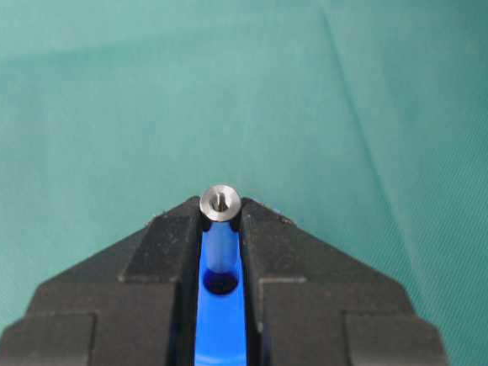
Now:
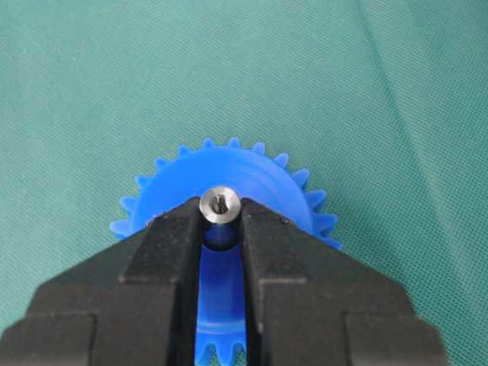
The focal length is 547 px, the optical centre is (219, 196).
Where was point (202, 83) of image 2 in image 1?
[205, 147]
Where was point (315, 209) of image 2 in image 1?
hidden
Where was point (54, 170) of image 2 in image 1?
[75, 224]
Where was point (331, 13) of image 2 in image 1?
[318, 86]
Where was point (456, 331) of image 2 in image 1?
out of view
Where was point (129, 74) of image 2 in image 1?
[141, 139]
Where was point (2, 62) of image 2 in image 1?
[30, 128]
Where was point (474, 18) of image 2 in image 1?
[443, 90]
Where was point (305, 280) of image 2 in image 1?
on the gripper
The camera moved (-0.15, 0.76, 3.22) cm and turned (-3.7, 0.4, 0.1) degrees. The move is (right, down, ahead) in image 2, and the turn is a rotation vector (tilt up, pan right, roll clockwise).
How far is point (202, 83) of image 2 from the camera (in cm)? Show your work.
In image 1: (205, 147)
Lens distortion: small
Without the rotation = (205, 147) rotated by (3.7, -0.4, -0.1) degrees = (201, 111)
Parallax in y = 111 - 83 = 28 px
Pixels from centre = 111 - 196 = -85 px
Depth = (focal length * move down - pixels from centre * move ahead) / parallax = (547 * 0.76 - (-85) * 3.22) / 28 = (415.72 - (-273.7)) / 28 = 689.42 / 28 = 24.6 cm
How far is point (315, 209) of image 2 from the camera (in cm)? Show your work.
In image 1: hidden, so can't triangulate
Depth by eye ≈ 18.9 cm
